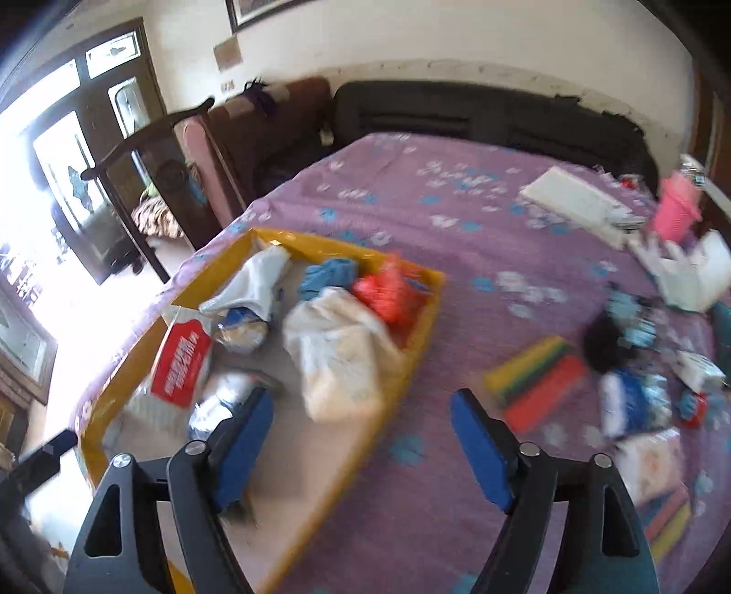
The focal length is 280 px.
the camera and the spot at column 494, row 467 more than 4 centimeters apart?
Yes.
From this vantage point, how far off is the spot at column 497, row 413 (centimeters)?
Approximately 18.0 centimeters.
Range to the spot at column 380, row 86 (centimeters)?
Approximately 115.9 centimeters.
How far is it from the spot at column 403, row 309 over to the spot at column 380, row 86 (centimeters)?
Approximately 157.8 centimeters.
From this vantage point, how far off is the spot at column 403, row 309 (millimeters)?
Approximately 202 millimeters.
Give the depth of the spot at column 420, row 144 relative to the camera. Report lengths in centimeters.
Approximately 53.4 centimeters.
